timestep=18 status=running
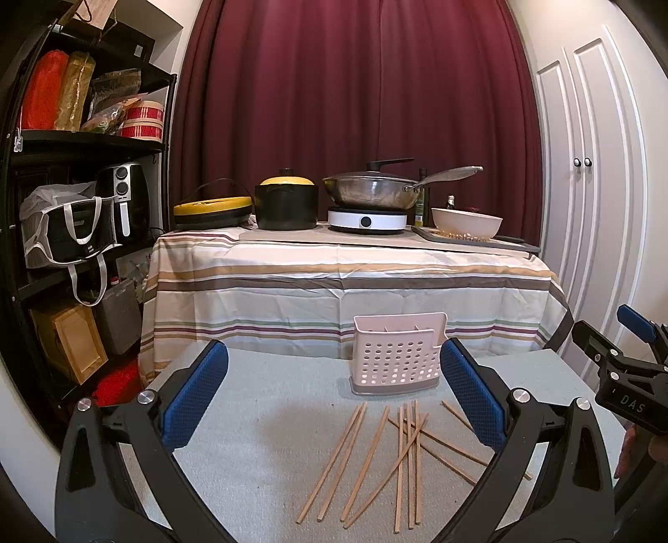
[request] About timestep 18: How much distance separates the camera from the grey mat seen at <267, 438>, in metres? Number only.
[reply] 0.339
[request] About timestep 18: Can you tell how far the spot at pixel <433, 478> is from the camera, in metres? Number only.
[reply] 0.260
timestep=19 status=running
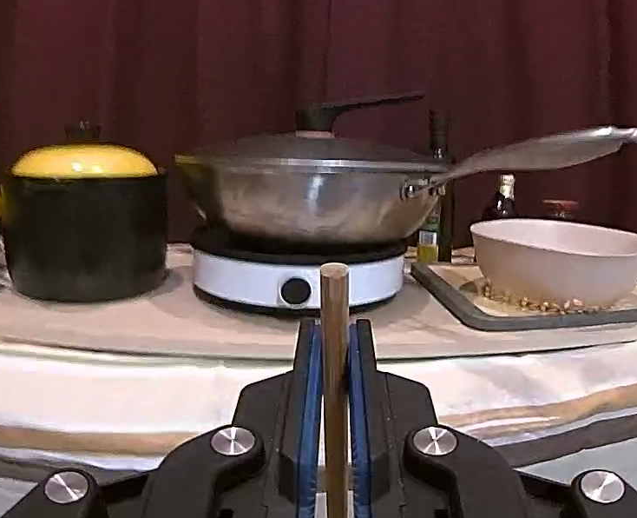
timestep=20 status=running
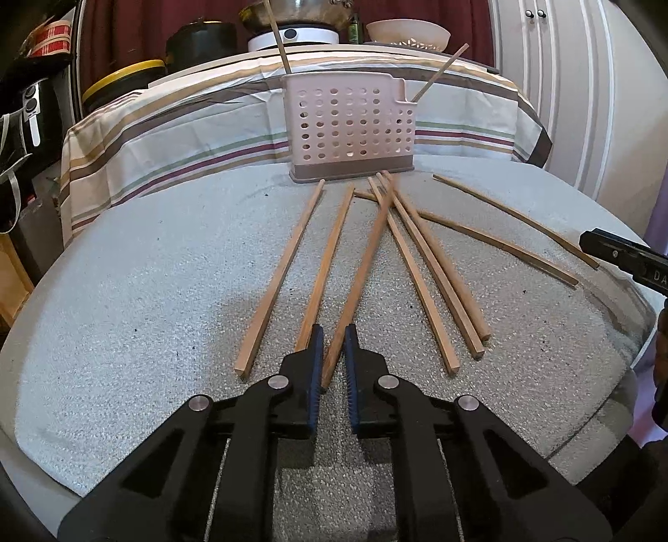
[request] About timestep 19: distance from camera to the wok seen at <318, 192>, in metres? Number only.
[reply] 0.502
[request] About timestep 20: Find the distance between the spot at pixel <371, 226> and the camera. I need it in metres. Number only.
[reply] 0.221
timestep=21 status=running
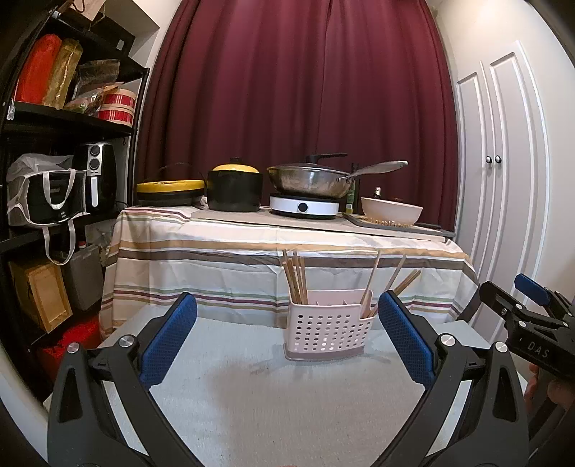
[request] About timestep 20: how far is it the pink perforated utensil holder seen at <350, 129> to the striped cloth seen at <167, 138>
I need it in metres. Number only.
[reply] 0.408
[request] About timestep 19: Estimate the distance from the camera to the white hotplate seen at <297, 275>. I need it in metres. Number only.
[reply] 0.519
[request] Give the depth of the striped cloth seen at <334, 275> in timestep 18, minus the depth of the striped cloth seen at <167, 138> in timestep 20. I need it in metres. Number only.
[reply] 0.210
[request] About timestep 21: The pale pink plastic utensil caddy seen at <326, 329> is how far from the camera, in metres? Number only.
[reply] 0.409
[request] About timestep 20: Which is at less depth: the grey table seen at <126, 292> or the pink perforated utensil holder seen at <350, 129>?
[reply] grey table
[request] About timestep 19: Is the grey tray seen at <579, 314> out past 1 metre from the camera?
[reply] no
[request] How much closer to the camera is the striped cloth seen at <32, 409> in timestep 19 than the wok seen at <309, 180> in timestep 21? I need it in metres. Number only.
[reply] 0.262
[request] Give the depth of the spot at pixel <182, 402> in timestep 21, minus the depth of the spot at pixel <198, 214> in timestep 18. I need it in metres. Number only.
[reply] -0.460
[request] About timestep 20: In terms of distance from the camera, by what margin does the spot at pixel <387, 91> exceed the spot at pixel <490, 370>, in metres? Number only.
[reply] 0.165
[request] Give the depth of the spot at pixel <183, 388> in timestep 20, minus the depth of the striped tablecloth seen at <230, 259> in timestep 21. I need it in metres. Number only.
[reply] -0.503
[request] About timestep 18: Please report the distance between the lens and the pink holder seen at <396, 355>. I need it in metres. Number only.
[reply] 0.431
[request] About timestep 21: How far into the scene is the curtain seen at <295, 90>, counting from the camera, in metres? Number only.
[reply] 1.006
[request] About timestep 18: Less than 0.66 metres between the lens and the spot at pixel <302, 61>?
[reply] no
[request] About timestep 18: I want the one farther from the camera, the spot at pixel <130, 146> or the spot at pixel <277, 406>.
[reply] spot at pixel <130, 146>
